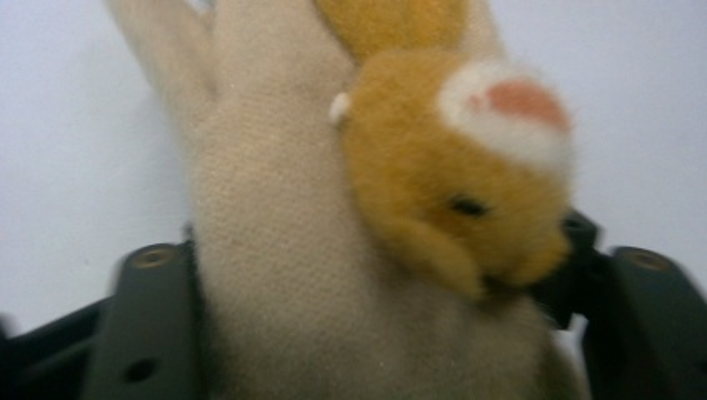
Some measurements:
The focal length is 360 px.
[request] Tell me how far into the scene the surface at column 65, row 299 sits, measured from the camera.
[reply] 10.3 centimeters
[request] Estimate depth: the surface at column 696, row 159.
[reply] 11.6 centimeters
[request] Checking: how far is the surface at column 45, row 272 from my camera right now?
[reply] 10.4 centimeters
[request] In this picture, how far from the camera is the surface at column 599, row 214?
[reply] 11.1 centimeters
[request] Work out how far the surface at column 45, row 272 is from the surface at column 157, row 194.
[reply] 3.8 centimeters
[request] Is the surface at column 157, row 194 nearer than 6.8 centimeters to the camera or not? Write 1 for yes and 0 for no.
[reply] 0
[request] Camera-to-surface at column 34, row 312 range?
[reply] 10.2 centimeters
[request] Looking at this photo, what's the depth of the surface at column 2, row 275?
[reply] 10.4 centimeters
